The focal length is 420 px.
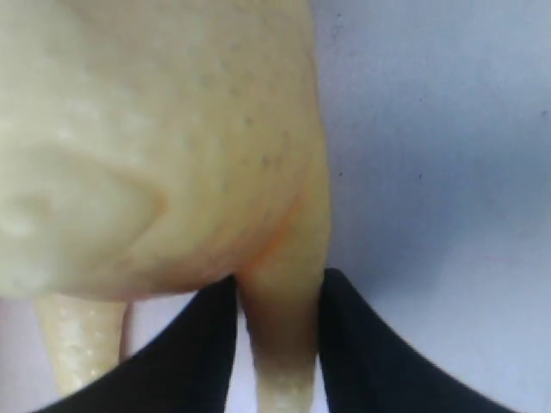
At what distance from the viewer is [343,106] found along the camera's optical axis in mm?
124

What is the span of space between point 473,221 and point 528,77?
0.043 m

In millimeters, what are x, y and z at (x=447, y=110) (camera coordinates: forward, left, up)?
(122, -49, 22)

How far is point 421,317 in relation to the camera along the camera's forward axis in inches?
4.79

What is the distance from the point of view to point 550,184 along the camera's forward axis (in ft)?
0.393

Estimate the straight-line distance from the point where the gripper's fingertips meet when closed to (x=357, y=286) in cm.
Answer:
2.3

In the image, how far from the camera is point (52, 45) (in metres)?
0.064

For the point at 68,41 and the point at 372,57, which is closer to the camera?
the point at 68,41

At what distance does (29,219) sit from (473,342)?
11.5cm

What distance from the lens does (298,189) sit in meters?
0.096

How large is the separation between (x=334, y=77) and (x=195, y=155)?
6.6 cm

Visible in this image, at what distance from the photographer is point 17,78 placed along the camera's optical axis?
6.3 cm

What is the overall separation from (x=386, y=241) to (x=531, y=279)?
0.134 ft

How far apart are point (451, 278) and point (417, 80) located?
2.26 inches

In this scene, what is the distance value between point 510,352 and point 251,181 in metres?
0.093

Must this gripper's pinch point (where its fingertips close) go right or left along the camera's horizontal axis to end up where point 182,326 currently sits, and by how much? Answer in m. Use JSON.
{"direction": "left", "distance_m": 0.020}

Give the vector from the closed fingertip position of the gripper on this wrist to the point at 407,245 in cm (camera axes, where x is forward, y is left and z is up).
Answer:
(0.2, -3.7, 1.5)

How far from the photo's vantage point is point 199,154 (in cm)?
7.3

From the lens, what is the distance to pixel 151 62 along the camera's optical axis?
0.070 metres

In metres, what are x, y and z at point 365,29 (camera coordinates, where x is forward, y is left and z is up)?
(0.125, -0.027, 0.046)

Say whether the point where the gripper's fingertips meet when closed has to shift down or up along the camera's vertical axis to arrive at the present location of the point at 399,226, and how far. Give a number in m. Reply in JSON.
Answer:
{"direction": "up", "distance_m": 0.020}

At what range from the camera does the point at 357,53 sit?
0.125 m

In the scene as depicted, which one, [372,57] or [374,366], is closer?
[374,366]

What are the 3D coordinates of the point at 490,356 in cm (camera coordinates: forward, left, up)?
(12.0, -6.0, -4.8)
